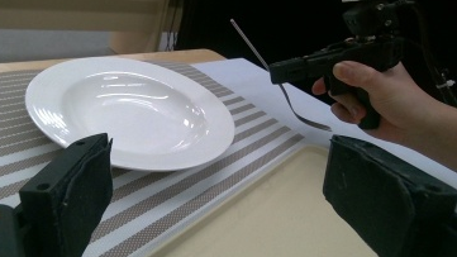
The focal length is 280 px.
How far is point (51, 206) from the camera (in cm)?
6.4
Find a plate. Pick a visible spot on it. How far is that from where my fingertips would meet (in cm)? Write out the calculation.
Where the fingertips would meet: pixel (214, 150), depth ≈ 11.2 cm
Plate: pixel (118, 96), depth ≈ 33.8 cm
Ahead = object depth − fingertip depth = 33.8 − 11.2 = 22.6 cm
Right of the fingertips ≈ -9.8 cm
Down from the fingertips ≈ -6.2 cm
Distance = √(ahead² + right² + down²) = √(22.6² + (-9.8)² + (-6.2)²) = 25.4 cm
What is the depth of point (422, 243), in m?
0.067
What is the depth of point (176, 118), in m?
0.338
